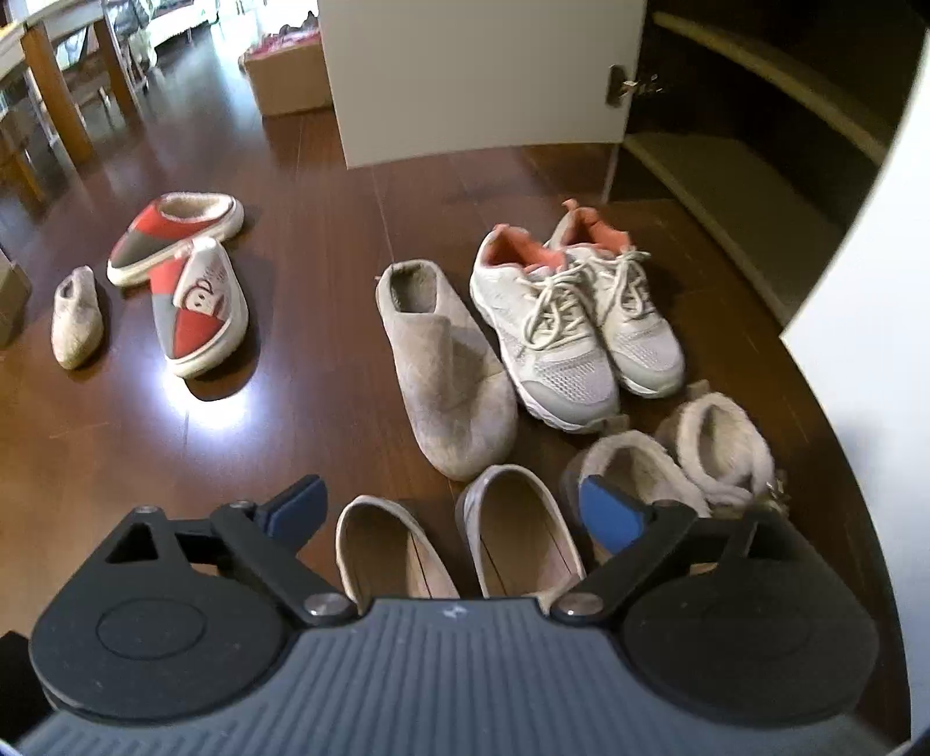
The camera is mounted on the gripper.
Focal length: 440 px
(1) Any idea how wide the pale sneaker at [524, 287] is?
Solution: approximately 0.095 m
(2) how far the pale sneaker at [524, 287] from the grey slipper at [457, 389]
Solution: approximately 0.118 m
